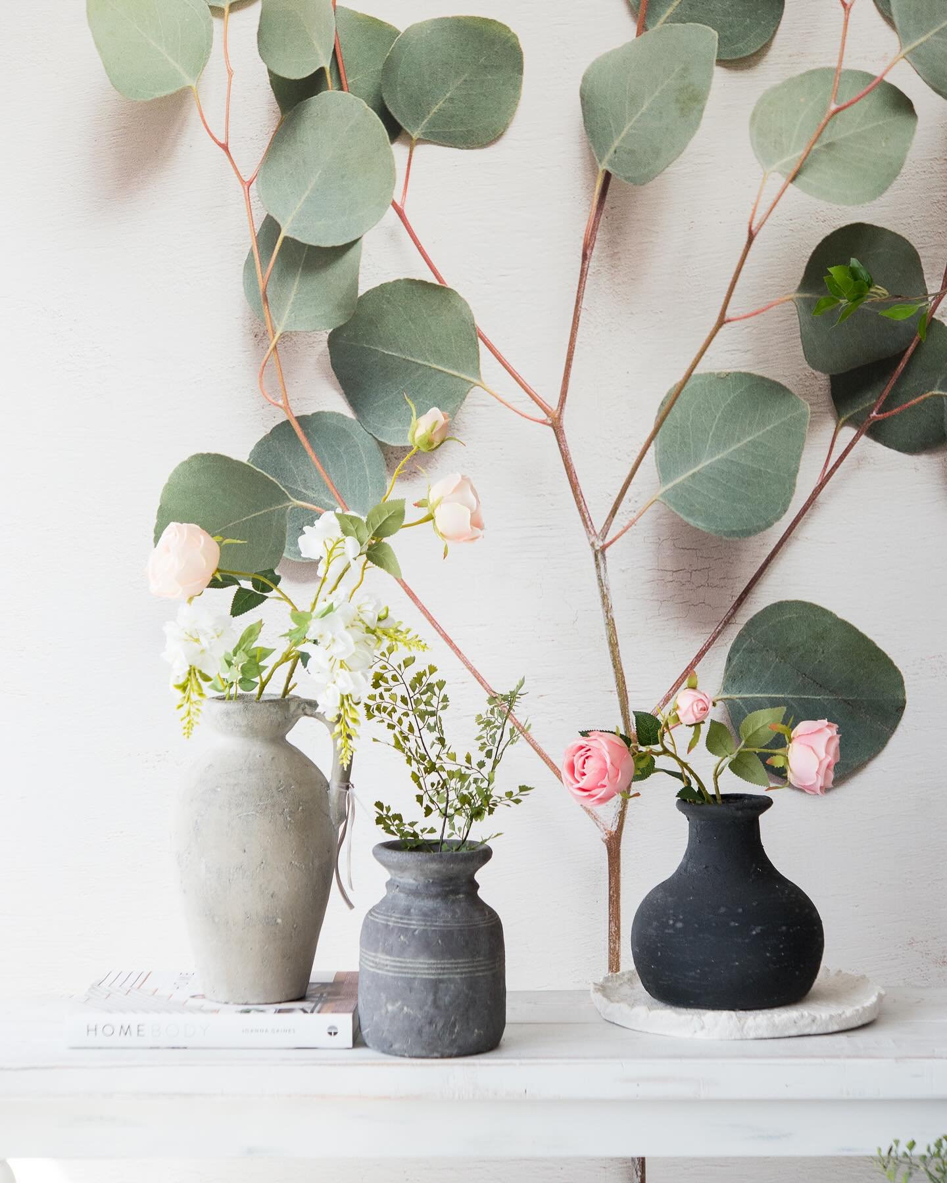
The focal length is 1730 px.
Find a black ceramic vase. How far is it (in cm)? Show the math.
Pixel: (726, 918)
Edges: (723, 795), (730, 1008)
Size in the image = sqrt((730 - 723)^2 + (1008 - 795)^2) = 213 px
Physical size: about 19.9 cm
Distance = focal length * physical size / size in the image = 1730 * 19.9 / 213 = 161.6 cm
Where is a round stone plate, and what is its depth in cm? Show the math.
Pixel: (775, 1023)
Edges: (597, 1009), (878, 1009)
Size in the image = 878 - 597 = 281 px
Physical size: about 26.2 cm
Distance = focal length * physical size / size in the image = 1730 * 26.2 / 281 = 161.3 cm
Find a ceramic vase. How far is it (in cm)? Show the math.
Pixel: (254, 851)
Edges: (252, 1002), (254, 699)
Size in the image = sqrt((254 - 252)^2 + (1002 - 699)^2) = 303 px
Physical size: about 28.4 cm
Distance = focal length * physical size / size in the image = 1730 * 28.4 / 303 = 162.2 cm
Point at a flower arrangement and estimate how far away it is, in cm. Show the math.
Pixel: (735, 756)
Edges: (562, 761), (840, 744)
Size in the image = sqrt((840 - 562)^2 + (761 - 744)^2) = 279 px
Physical size: about 26.4 cm
Distance = focal length * physical size / size in the image = 1730 * 26.4 / 279 = 163.7 cm
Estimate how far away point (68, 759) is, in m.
1.898
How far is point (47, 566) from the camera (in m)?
1.907
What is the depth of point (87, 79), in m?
1.925
